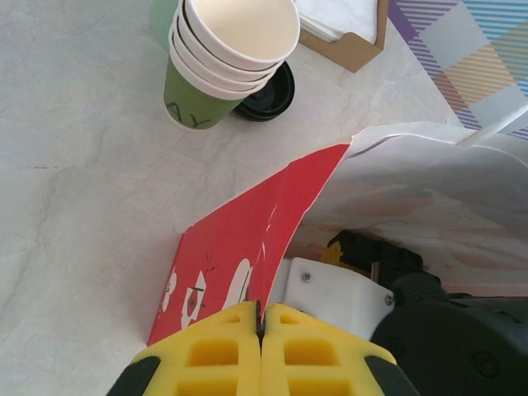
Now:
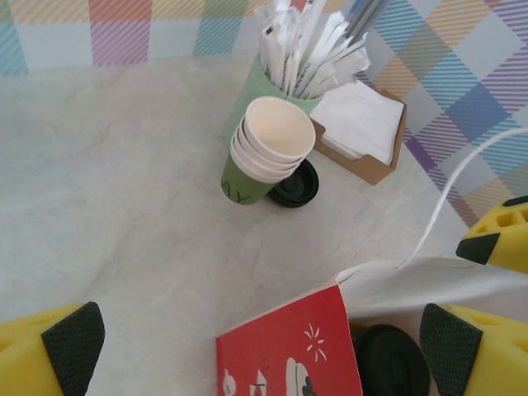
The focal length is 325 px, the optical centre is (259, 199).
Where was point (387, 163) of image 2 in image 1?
[372, 42]
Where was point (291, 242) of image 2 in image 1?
[269, 166]
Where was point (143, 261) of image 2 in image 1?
[81, 235]
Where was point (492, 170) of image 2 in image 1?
[484, 35]
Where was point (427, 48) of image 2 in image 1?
out of view
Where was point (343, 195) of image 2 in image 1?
[321, 92]
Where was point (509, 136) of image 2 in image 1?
out of view
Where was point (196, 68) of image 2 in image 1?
out of view
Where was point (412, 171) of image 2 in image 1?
[394, 47]
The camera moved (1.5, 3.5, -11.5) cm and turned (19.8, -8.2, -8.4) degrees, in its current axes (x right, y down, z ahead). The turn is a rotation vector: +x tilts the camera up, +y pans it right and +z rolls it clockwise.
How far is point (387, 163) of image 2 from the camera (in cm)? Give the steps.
Same point in image 1: (372, 42)
Lens distortion: small
With the camera's turn undone = (372, 42) rotated by (-19.8, 8.2, 8.4) degrees = (428, 180)
Parallax in x = 428 − 387 = 41 px
Pixels from centre = 428 − 259 = 169 px
Depth = (focal length × move right − pixels from centre × move ahead) / parallax = (325 × 1.5 − 169 × (-11.5)) / 41 = (487.5 − (-1943.5)) / 41 = 2431 / 41 = 59.3 cm
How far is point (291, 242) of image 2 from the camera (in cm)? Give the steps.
Same point in image 1: (269, 166)
Lens distortion: small
With the camera's turn undone = (269, 166) rotated by (-19.8, 8.2, 8.4) degrees = (314, 286)
Parallax in y = 286 − 242 = 44 px
Pixels from centre = 286 − 199 = 87 px
Depth = (focal length × move down − pixels from centre × move ahead) / parallax = (325 × 3.5 − 87 × (-11.5)) / 44 = (1137.5 − (-1000.5)) / 44 = 2138 / 44 = 48.6 cm
